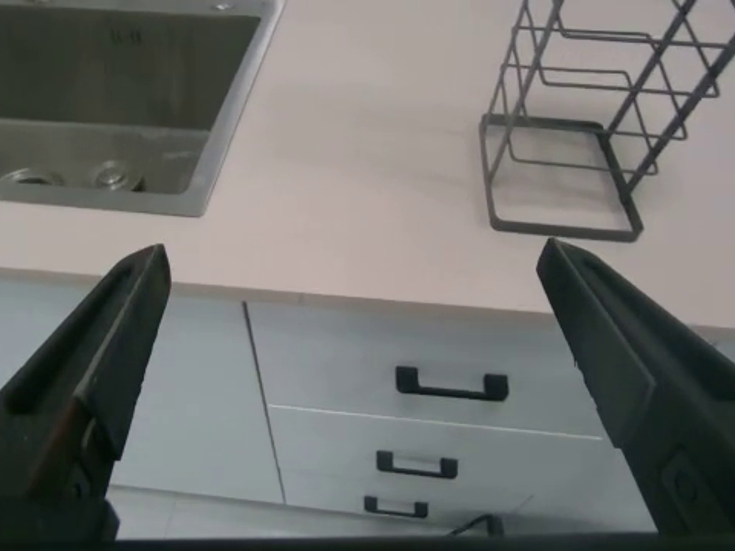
<question>Estimate how far from the lens the rack seen at (564, 156) is.
(1) 325 millimeters
(2) 213 millimeters
(3) 139 millimeters
(4) 497 millimeters</question>
<answer>4</answer>
<question>Find the distance between the point at (697, 319) and the camera.
(1) 183 millimeters
(2) 388 millimeters</question>
<answer>2</answer>
<question>Find the depth of the point at (329, 97).
(1) 878 millimeters
(2) 534 millimeters
(3) 1442 millimeters
(4) 325 millimeters</question>
<answer>2</answer>
